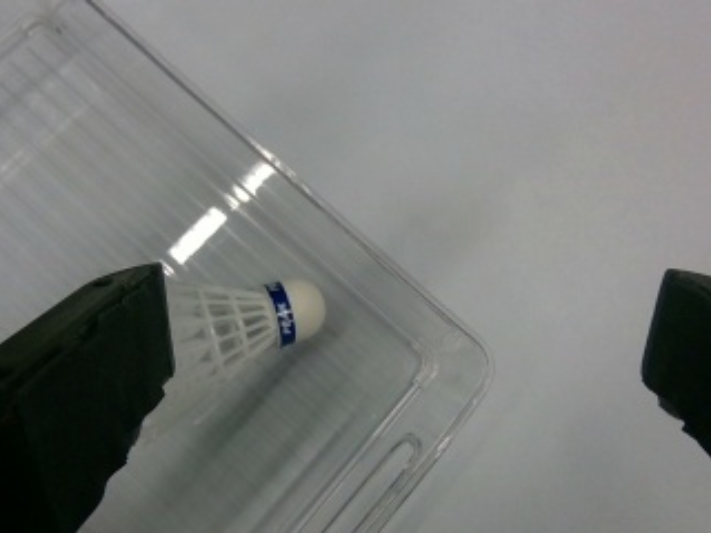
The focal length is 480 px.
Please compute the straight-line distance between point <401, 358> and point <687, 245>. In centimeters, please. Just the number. 15.2
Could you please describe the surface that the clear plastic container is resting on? The container is resting on a plain, pale grey or white surface.
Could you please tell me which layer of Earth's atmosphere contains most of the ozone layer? The stratosphere
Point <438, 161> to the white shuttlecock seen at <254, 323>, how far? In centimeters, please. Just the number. 11.7
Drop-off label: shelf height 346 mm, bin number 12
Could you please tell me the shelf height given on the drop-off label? The shelf height on the label is 346 mm.
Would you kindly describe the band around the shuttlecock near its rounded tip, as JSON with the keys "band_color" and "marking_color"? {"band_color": "blue", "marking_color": "white"}
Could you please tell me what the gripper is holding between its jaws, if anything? Nothing, the jaws are open
